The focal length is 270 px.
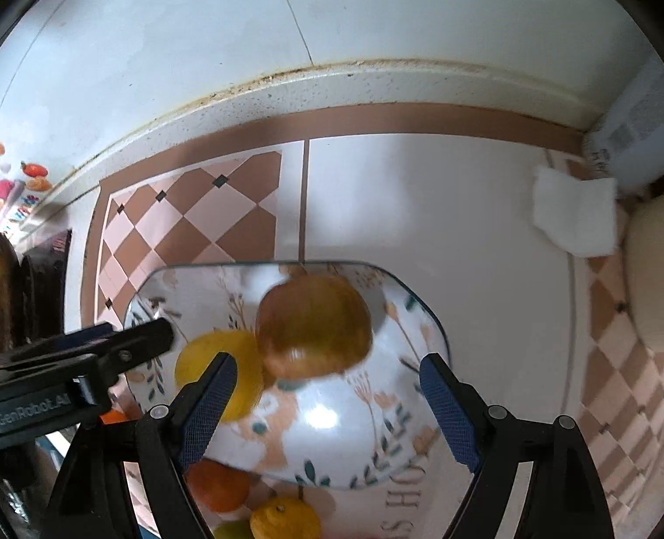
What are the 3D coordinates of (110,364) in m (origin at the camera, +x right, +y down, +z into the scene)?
(-0.091, 0.038, 0.079)

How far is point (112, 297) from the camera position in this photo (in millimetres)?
244

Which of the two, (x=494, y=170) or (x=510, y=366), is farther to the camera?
(x=494, y=170)

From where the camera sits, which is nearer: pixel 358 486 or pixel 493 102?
pixel 358 486

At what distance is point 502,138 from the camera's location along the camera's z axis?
18.6cm

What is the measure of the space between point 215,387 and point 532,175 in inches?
10.47

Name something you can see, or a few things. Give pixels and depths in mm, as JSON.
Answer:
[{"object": "floral plate", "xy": [373, 446], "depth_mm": 158}]

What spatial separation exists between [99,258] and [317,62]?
1.122ft

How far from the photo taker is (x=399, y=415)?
0.523 feet

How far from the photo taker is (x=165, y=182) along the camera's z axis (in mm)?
248

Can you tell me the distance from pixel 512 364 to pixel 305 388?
15.7cm

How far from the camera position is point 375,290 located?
168 millimetres

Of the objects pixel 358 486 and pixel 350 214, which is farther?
pixel 350 214

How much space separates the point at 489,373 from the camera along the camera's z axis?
163 millimetres

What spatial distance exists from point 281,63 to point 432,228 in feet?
0.60

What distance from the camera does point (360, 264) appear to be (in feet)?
0.54

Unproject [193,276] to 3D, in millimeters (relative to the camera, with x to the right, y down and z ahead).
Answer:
(-110, 5, 196)

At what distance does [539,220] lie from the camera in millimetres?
165
